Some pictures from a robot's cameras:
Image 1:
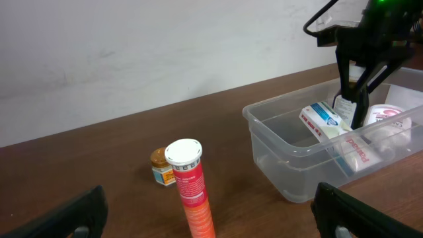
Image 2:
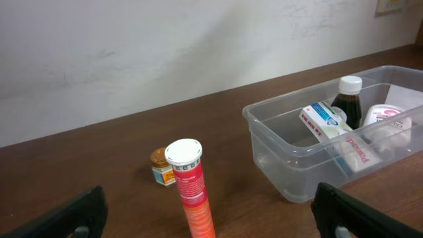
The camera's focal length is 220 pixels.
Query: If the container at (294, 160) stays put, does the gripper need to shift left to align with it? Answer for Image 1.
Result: no
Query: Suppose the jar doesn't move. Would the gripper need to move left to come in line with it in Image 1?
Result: yes
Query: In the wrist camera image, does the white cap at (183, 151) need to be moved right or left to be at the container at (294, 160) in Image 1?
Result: right
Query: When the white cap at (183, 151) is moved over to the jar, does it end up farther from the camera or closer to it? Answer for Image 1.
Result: farther
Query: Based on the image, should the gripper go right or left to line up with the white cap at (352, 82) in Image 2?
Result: right
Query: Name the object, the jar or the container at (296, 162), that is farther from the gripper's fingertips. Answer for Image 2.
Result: the jar
